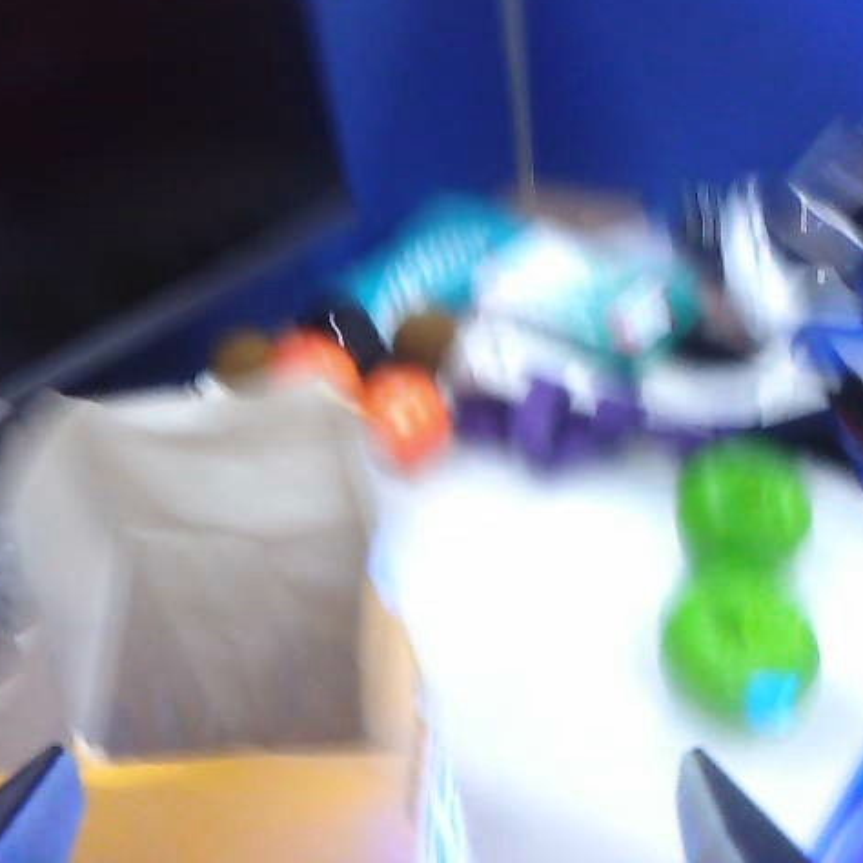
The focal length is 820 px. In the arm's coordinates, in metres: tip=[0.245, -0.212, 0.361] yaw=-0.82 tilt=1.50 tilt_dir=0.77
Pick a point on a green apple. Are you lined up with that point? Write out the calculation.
Green apple: pixel (743, 508)
Spot straight below the gripper: below the picture
Offset right in the picture ≈ 0.133 m
Offset up in the picture ≈ 0.331 m
Picture right, in the arm's axes = (cos(yaw), sin(yaw)) = (cos(-0.82), sin(-0.82)) = (0.682, -0.731)
Picture up, in the arm's axes = (-sin(yaw), cos(yaw)) = (0.731, 0.682)
Move = offset right * picture right + offset up * picture up = 0.133 * (0.682, -0.731) + 0.331 * (0.731, 0.682) = (0.333, 0.129) m
Goal = tip + move = (0.245, -0.212) + (0.333, 0.129) = (0.578, -0.083) m
Distance to move = sqrt(0.333^2 + 0.129^2) = 0.357 m
Lined up (within 0.02 m)? 0.357 >= 0.02, so no
